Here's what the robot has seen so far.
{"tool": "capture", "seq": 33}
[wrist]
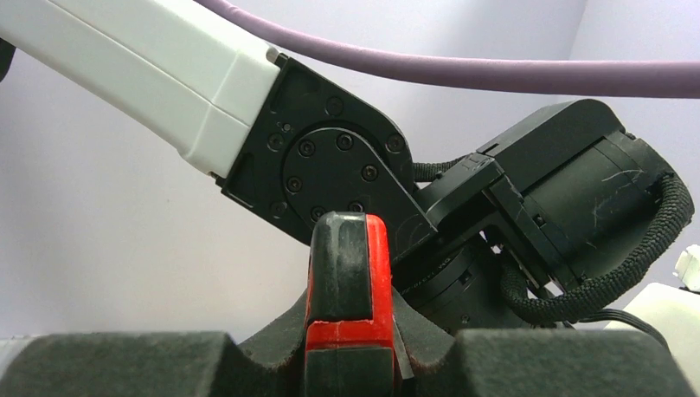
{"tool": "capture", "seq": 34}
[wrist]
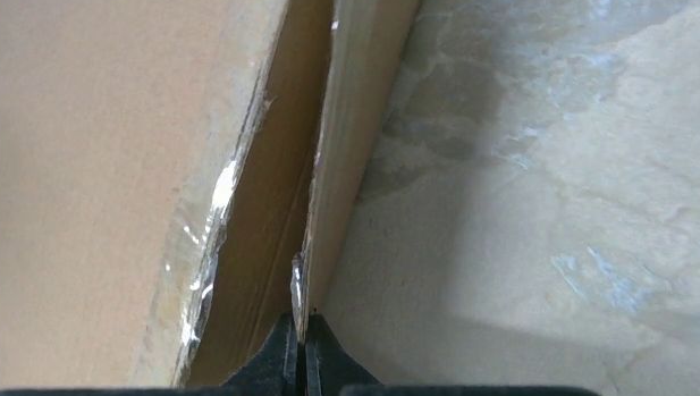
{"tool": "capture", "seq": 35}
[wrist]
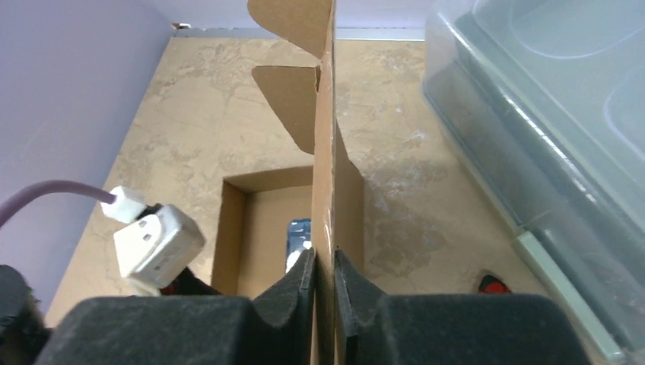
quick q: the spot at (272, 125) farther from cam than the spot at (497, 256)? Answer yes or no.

Yes.

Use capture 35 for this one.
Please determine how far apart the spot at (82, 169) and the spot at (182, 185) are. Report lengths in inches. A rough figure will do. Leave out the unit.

9

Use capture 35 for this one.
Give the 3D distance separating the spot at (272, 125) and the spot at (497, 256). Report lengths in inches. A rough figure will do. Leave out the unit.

14

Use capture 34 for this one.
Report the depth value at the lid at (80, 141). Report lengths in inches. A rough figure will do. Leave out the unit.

6

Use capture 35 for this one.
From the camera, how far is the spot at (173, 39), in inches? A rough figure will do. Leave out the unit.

27

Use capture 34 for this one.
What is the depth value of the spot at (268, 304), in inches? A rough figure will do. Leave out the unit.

5

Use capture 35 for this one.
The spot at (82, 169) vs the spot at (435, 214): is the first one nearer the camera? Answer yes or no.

No.

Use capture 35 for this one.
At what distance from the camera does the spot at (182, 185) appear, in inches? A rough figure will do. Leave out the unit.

21

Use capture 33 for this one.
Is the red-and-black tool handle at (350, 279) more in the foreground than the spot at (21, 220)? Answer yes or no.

Yes.

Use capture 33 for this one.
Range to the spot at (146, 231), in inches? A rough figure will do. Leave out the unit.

21

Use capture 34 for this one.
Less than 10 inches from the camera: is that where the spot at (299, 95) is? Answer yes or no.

Yes.

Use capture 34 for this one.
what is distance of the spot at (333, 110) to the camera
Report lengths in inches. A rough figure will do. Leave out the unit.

5

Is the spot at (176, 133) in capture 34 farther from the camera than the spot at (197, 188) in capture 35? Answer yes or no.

No.

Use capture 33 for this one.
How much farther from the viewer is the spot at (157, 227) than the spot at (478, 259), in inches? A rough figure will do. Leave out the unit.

15

